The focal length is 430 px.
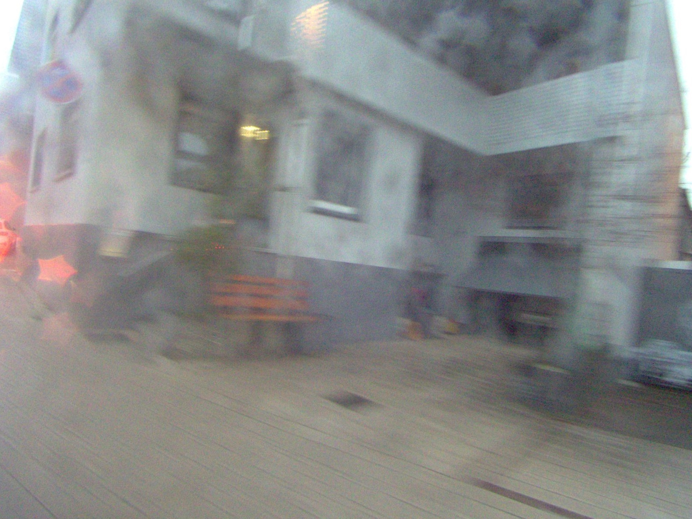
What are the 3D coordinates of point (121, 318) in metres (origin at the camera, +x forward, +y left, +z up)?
(6.32, 3.31, -0.85)

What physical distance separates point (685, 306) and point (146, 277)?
895cm

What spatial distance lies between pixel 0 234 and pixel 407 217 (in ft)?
57.9

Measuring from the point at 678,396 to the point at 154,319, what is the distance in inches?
339

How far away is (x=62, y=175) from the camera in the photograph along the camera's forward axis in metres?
7.40

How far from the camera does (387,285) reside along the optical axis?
302 inches

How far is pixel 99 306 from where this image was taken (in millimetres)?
6134

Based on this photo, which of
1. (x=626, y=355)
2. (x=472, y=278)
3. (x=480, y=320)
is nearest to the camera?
(x=626, y=355)

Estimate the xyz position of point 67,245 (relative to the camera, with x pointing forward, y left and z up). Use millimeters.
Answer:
(6519, 4214, 195)

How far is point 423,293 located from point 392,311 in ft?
8.48

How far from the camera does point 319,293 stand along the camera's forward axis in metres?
6.75

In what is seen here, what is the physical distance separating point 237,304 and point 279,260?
937mm

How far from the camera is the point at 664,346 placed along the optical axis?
741 cm

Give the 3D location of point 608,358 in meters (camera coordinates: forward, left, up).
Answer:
(6.10, -3.80, -1.38)

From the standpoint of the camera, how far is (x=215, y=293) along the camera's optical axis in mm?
5585

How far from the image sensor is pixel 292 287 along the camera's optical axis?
6.31 metres

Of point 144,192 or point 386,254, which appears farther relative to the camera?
point 386,254

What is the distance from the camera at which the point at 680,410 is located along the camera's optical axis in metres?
6.12

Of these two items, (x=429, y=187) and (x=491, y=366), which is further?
(x=429, y=187)

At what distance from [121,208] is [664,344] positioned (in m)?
9.22

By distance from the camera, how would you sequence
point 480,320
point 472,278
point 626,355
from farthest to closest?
point 480,320
point 472,278
point 626,355

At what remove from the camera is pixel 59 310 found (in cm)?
650

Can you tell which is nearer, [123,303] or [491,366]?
[123,303]
